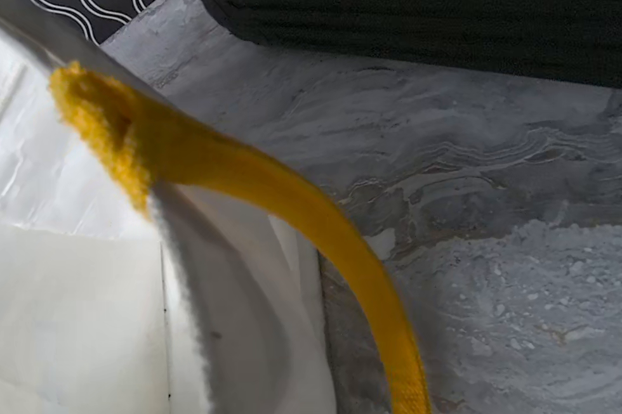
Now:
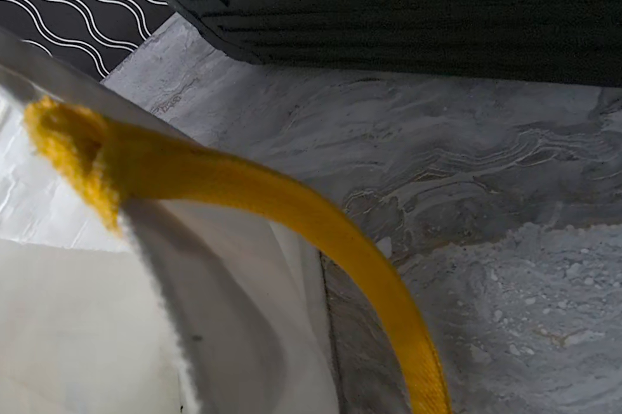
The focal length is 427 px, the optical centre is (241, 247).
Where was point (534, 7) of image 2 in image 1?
[565, 2]
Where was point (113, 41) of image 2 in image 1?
[105, 11]
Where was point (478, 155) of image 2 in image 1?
[486, 150]
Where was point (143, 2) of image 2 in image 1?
out of view
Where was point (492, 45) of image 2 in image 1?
[514, 40]
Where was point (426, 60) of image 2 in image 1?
[443, 51]
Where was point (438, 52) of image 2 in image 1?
[456, 43]
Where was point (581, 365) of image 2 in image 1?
[580, 360]
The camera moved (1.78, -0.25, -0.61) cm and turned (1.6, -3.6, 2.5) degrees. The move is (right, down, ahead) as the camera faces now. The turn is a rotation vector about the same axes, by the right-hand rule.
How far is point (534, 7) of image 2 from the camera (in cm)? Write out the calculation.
In image 1: (565, 2)
Lens distortion: small, but non-square pixels can throw off triangulation
Depth ≈ 16.5 cm
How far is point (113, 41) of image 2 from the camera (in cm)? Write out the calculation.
In image 1: (105, 11)
Lens distortion: small, but non-square pixels can throw off triangulation
Depth ≈ 52.6 cm
